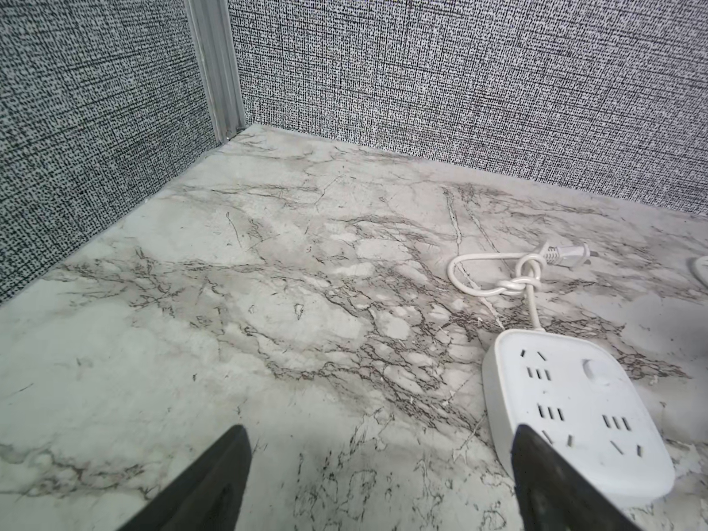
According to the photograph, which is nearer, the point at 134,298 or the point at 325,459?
the point at 325,459

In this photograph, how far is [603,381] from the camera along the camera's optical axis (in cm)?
19.0

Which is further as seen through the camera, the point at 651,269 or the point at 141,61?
the point at 141,61

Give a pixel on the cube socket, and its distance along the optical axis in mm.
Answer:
(574, 404), 180 mm

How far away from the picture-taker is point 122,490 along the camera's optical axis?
0.168 meters

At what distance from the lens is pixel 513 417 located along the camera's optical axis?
173 millimetres

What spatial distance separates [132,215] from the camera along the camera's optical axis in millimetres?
333

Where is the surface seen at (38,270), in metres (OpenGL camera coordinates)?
(-0.321, -0.005, -0.333)

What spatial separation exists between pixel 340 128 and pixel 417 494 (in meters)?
0.513

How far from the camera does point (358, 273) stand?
0.961ft

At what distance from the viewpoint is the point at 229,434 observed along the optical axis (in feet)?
0.288

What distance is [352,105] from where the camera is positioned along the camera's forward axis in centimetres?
51.3

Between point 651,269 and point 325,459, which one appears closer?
point 325,459

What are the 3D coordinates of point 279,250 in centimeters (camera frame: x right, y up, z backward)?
(-7.3, 1.3, -30.8)

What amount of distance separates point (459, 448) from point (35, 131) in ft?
1.484

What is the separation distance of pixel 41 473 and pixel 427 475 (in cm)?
21.4

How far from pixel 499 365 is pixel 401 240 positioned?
0.555 ft

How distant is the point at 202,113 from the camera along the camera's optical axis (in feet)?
1.712
